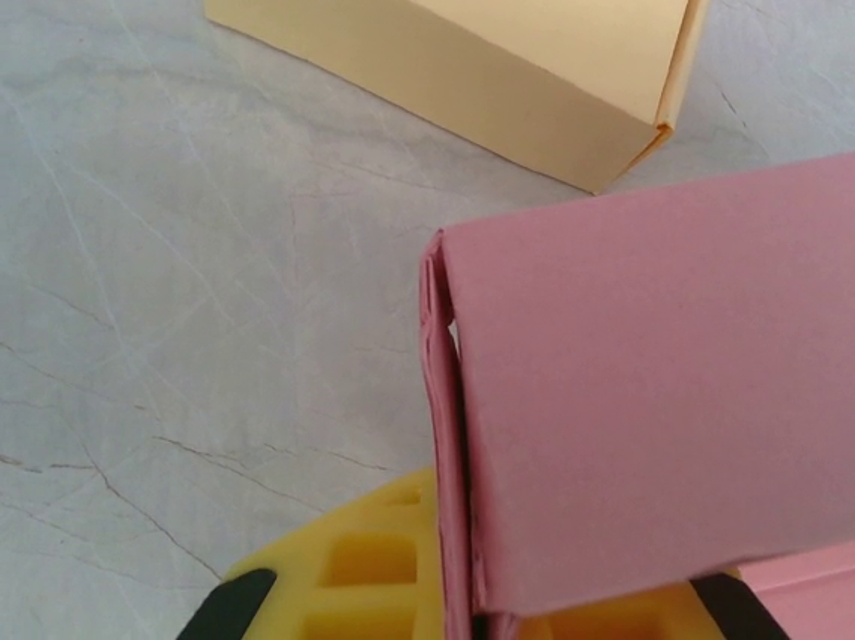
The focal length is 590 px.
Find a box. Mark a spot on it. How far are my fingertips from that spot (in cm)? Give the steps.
Where the fingertips would meet: pixel (477, 504), depth ≈ 9.3 cm
Box: pixel (699, 377), depth ≈ 6.0 cm
Ahead = object depth − fingertip depth = 6.0 − 9.3 = -3.3 cm
Right of the fingertips ≈ 2.2 cm
Down from the fingertips ≈ -2.5 cm
Total distance = √(ahead² + right² + down²) = √((-3.3)² + 2.2² + (-2.5)²) = 4.7 cm
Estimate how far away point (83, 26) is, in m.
0.18
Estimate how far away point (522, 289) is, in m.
0.07
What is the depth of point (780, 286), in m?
0.07
